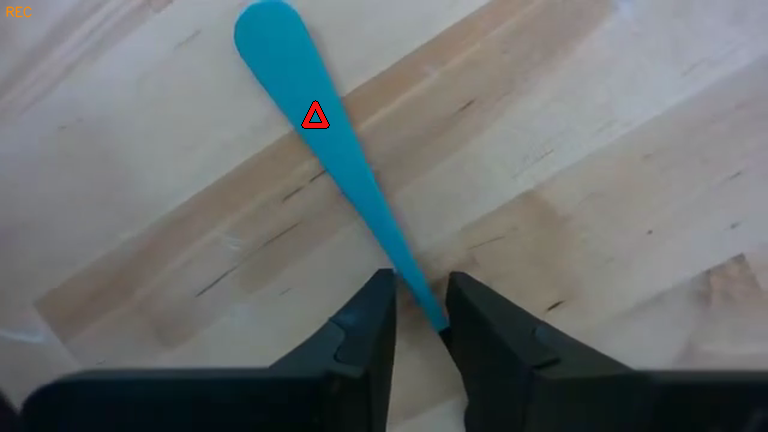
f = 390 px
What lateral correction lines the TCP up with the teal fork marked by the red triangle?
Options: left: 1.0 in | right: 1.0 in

left: 1.0 in

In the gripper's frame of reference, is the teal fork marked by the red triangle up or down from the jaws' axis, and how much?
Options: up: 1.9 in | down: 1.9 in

up: 1.9 in

